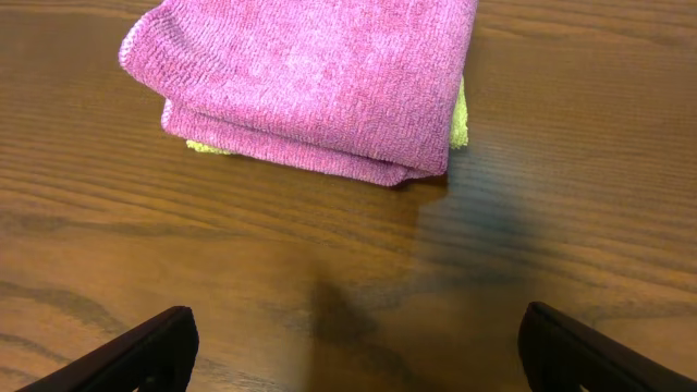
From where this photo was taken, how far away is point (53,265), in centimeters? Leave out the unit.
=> 20.4
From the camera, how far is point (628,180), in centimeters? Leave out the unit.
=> 19.3
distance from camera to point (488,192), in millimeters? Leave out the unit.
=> 198
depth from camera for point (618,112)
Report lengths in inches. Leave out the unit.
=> 8.4
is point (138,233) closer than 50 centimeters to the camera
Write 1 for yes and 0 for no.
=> 1
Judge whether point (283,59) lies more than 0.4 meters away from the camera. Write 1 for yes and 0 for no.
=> 0
